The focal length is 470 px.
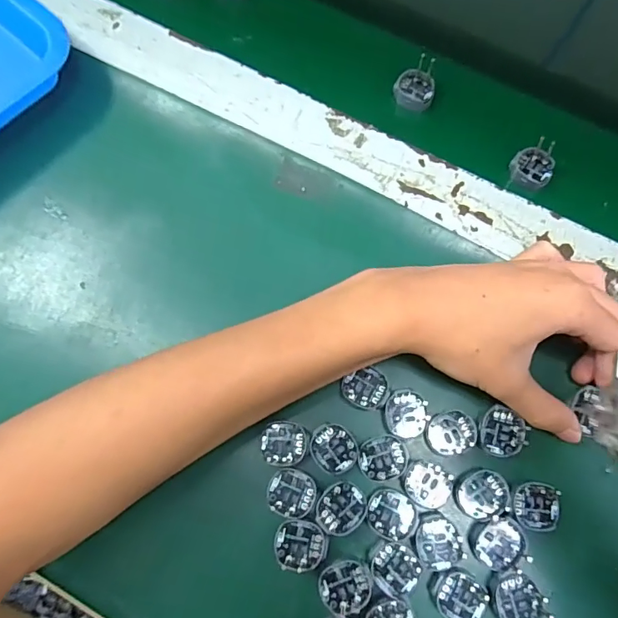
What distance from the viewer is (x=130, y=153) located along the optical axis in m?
0.34

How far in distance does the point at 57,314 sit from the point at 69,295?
0.54 inches

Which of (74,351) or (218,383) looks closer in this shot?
(218,383)

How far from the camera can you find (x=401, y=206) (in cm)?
31.7

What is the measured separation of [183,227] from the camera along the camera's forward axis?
0.33 metres

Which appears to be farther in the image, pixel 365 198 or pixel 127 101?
pixel 127 101

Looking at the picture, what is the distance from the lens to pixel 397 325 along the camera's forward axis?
0.776 feet

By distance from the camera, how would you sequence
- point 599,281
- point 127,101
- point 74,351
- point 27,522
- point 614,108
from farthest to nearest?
point 614,108 → point 127,101 → point 74,351 → point 599,281 → point 27,522

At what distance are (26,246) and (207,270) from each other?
0.12 metres

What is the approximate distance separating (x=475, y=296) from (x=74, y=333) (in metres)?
0.24

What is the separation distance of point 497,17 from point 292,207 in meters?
0.88

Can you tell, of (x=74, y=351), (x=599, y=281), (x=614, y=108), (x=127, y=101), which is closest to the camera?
(x=599, y=281)

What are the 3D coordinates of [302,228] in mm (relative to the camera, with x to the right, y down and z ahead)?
(-3, -52, 313)

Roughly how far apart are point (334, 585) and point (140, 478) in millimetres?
115

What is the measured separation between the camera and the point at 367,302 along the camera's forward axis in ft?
0.79

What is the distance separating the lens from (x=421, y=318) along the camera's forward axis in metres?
0.24

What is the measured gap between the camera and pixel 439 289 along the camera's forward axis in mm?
240

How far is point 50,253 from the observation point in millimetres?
327

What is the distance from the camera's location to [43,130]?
357 millimetres

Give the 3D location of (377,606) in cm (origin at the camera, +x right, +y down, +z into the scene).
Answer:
(3.6, 15.7, 24.4)

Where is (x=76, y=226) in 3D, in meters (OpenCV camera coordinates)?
(-0.155, -0.055, 0.335)

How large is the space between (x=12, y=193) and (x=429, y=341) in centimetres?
30.2
